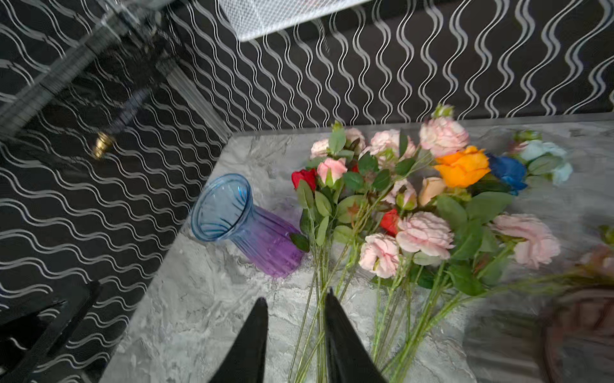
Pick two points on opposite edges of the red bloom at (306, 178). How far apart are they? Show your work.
Physical size ≈ 5.2 cm
Opposite edges: (291, 178), (316, 179)
Size in pixels = √((316 - 291)² + (179 - 178)²) = 25 px
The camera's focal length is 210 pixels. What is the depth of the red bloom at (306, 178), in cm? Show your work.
Distance = focal length · physical size / size in pixels = 210 · 5.2 / 25 = 43.7 cm
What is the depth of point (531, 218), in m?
0.29
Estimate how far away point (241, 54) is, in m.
0.55
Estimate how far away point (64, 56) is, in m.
0.45
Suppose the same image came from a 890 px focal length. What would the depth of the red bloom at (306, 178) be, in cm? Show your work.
Distance = focal length · physical size / size in pixels = 890 · 5.2 / 25 = 185.1 cm
